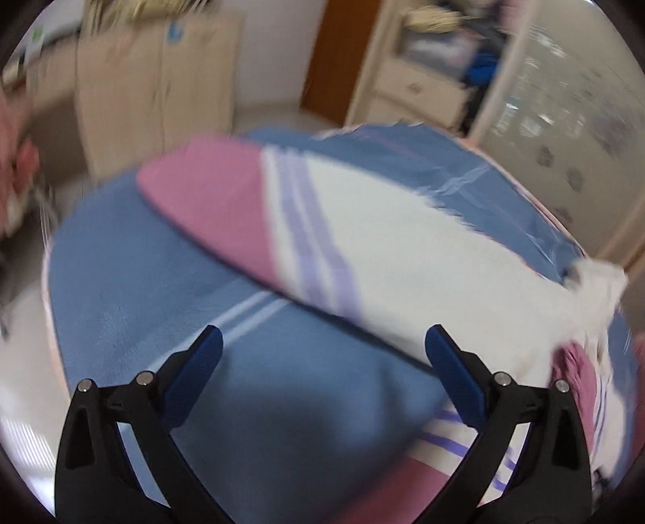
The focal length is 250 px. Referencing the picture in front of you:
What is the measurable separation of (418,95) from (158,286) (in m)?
1.228

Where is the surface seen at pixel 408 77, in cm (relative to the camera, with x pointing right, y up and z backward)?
(40.5, 85.0, -89.7)

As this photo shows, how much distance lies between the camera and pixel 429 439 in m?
0.119

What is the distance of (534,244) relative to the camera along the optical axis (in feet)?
1.137

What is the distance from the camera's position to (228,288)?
16.7 centimetres

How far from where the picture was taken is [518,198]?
53.1 cm

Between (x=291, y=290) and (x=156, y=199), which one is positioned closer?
(x=291, y=290)

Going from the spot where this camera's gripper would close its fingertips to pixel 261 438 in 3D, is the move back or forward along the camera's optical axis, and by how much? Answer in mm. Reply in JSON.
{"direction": "back", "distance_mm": 22}

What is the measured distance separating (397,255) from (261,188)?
0.132 metres

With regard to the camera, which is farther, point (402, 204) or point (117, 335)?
point (402, 204)

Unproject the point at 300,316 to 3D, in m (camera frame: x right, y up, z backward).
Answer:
(-0.015, -0.040, -0.166)

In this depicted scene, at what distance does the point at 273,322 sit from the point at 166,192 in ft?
0.523

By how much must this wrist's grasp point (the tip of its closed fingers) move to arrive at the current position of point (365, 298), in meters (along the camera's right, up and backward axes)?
(0.028, 0.008, -0.028)

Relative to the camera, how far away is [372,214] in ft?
0.737

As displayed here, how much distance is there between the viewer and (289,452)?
0.349 ft

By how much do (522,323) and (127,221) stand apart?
402mm

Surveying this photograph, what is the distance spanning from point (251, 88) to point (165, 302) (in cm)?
189.7

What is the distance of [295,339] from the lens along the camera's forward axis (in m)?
0.155

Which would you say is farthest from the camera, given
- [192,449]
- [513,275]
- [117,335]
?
[513,275]

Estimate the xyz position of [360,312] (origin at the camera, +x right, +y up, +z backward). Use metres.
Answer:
(0.025, -0.035, -0.157)

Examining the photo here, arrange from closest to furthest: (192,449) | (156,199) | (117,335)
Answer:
(192,449)
(117,335)
(156,199)

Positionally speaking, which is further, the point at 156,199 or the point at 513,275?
the point at 513,275

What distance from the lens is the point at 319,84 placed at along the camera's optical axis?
1703 millimetres

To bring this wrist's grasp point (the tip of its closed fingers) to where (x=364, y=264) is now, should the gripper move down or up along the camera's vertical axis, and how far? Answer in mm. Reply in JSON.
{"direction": "up", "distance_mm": 30}

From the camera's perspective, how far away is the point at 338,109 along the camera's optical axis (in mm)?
1723

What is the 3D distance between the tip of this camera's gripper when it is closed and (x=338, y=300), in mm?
31

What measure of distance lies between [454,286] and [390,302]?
0.073 metres
